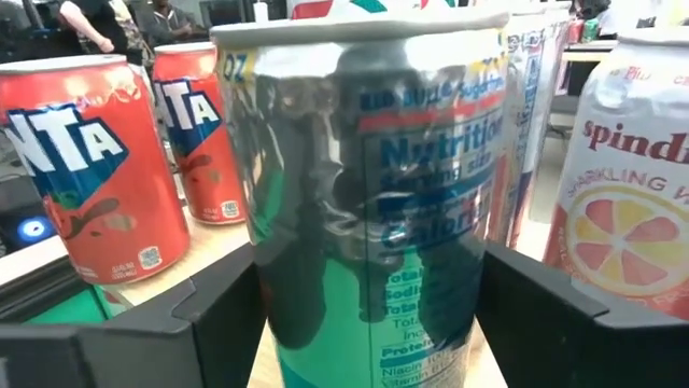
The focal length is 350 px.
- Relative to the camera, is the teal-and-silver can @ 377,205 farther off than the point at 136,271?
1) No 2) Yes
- 1)
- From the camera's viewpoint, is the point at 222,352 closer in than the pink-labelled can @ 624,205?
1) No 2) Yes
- 2)
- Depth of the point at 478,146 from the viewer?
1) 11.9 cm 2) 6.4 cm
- 2)
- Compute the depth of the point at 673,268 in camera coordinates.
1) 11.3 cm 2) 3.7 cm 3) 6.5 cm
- 1)
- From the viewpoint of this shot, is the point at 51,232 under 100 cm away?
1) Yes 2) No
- 2)
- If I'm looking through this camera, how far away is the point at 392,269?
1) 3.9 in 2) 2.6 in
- 2)
